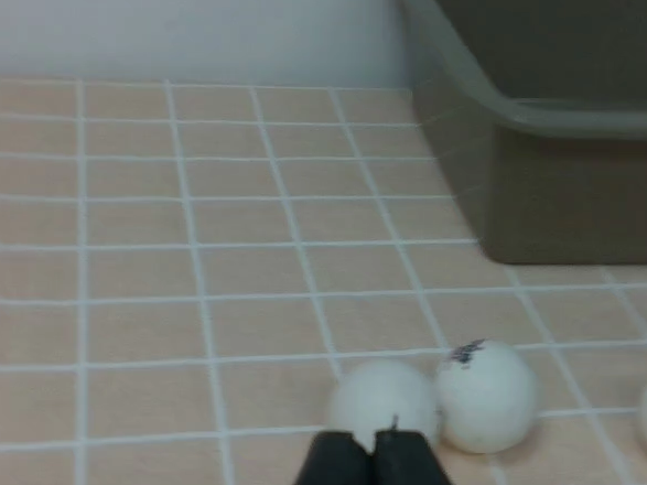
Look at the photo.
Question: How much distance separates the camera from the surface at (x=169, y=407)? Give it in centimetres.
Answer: The estimated depth of the surface at (x=169, y=407) from the camera is 35.6 centimetres.

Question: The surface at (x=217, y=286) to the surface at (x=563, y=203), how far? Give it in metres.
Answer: Taking depth into account, the surface at (x=217, y=286) and the surface at (x=563, y=203) are 0.155 metres apart.

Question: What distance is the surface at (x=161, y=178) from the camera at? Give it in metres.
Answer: Along the camera's viewing axis, the surface at (x=161, y=178) is 0.484 metres out.

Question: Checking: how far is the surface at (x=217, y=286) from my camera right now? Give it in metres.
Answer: The distance between the lens and the surface at (x=217, y=286) is 0.419 metres.

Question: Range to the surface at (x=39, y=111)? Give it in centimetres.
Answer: Seen from the camera, the surface at (x=39, y=111) lies at a depth of 52.4 centimetres.

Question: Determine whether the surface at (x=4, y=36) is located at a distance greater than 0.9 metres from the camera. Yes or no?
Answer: No

